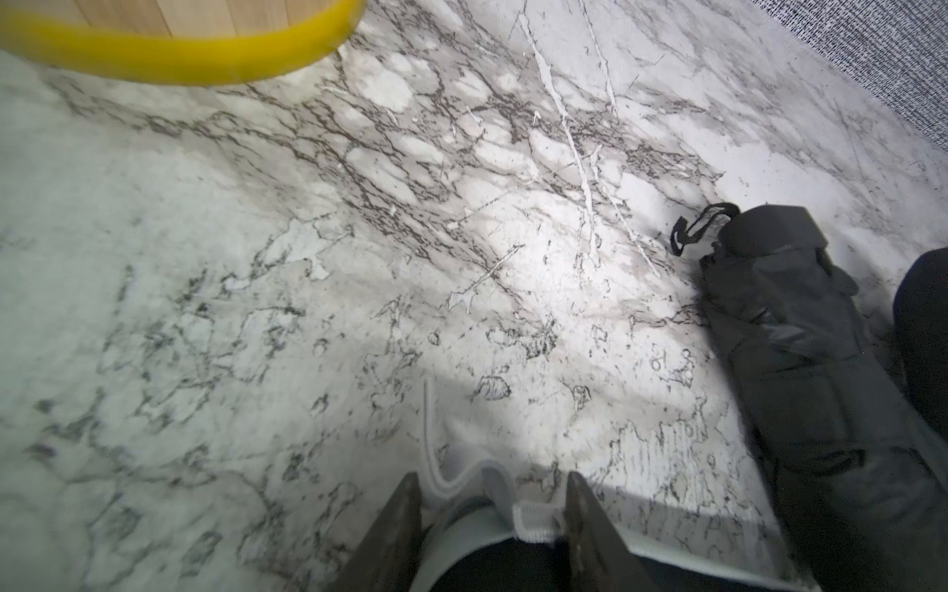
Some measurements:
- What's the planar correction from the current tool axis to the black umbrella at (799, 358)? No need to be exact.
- 127 mm to the right, then 9 mm up
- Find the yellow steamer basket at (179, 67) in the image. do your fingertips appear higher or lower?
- lower
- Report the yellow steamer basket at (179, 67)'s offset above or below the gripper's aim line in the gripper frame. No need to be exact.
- 103 mm up
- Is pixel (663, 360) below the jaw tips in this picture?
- no
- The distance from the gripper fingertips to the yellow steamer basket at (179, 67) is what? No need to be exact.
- 156 mm
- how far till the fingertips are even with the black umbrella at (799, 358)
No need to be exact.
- 48 mm
